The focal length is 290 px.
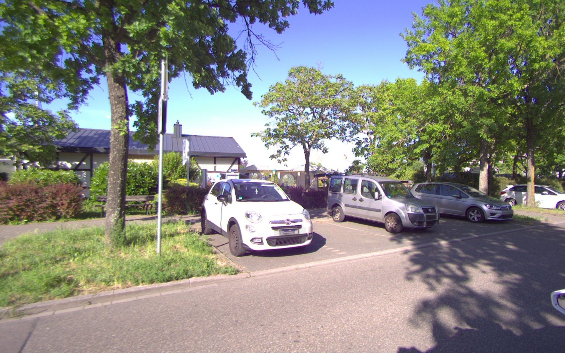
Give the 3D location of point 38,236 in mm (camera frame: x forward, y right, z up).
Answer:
(6749, -5724, -1285)

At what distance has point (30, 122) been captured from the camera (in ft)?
43.0

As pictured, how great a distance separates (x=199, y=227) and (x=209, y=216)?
1.62 m

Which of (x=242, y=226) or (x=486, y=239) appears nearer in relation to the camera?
(x=242, y=226)

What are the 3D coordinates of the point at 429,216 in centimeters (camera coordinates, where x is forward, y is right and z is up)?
(892, 445, -111)

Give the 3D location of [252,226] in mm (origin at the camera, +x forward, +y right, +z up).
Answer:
(5744, -632, -920)

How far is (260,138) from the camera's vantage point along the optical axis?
819 inches

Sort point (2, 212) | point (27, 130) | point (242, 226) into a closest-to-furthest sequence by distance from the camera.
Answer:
point (242, 226)
point (2, 212)
point (27, 130)

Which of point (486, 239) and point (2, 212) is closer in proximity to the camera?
point (486, 239)

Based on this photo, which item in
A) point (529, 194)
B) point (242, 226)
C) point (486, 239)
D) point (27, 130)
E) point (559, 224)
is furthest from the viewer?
point (529, 194)

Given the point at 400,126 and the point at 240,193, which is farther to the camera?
the point at 400,126

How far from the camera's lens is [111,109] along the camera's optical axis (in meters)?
5.78

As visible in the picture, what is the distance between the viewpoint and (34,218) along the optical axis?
372 inches

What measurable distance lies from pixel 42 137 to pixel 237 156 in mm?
10461

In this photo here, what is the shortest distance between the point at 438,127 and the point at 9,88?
66.3 ft

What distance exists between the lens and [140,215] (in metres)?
10.9

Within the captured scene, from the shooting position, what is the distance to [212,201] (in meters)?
7.54

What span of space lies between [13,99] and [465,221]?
63.4 ft

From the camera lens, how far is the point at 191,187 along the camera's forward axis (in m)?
12.1

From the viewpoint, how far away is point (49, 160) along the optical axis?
571 inches

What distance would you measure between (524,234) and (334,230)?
5.70 meters

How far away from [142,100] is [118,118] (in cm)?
271

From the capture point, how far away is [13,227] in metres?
8.41
